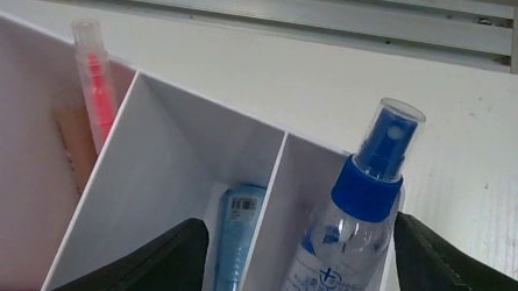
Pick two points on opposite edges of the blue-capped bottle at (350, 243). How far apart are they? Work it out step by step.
Physical span ≈ 3.3 cm
Opposite edges: (308, 225), (382, 257)
Span in the image = √((382 − 308)² + (257 − 225)²) = 81 px
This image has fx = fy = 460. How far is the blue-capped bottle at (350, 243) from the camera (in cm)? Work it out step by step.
Distance = focal length × physical span ÷ span in the image = 460 × 3.3 ÷ 81 = 18.7 cm
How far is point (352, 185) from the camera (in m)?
0.161
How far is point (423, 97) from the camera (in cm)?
27.5
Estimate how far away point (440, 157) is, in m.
0.261
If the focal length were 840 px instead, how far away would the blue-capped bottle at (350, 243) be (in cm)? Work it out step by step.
Distance = focal length × physical span ÷ span in the image = 840 × 3.3 ÷ 81 = 34.2 cm
